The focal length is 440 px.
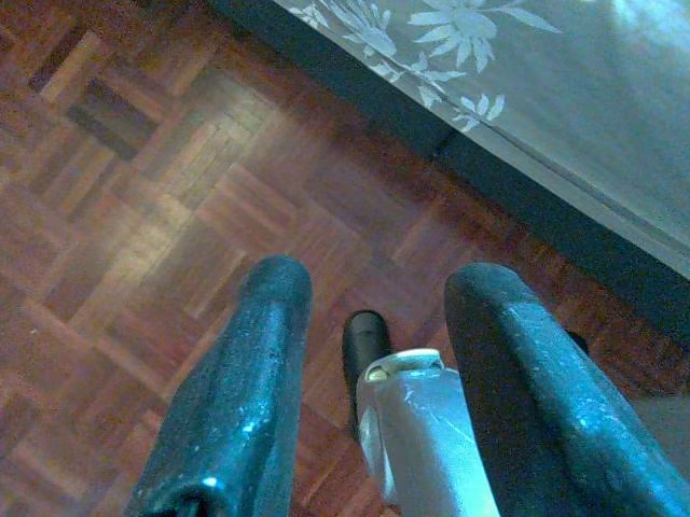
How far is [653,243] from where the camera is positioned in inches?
16.13

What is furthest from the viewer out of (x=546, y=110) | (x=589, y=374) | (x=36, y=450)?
(x=36, y=450)

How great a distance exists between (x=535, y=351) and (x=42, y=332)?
766 millimetres

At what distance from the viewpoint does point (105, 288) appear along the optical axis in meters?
0.66

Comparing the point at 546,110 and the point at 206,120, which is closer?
the point at 546,110

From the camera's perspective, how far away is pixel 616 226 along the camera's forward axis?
16.67 inches

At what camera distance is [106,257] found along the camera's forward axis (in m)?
0.66

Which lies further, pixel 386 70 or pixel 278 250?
pixel 278 250

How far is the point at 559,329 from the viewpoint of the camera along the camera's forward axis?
0.232 feet

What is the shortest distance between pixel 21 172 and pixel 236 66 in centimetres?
36.7

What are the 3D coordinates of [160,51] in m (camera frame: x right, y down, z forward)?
(-0.284, -0.321, 0.666)

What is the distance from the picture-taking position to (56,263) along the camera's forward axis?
65.5 cm

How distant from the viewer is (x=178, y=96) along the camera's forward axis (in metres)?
0.66

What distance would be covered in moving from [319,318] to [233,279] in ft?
0.47

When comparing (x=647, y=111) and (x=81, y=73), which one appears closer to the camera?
(x=647, y=111)

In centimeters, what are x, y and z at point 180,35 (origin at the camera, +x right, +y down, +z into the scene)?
(-25.3, -34.6, 66.6)

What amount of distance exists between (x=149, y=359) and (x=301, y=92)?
0.47 metres

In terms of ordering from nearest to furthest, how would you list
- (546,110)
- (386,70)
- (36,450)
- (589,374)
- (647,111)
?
(589,374) < (647,111) < (546,110) < (386,70) < (36,450)

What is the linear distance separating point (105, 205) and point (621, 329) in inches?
31.84

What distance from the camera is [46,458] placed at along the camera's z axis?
2.122ft

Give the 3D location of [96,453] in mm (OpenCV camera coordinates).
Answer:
(-372, 295, 649)

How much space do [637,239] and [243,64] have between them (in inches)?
22.85

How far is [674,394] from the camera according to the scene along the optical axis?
2.105 ft
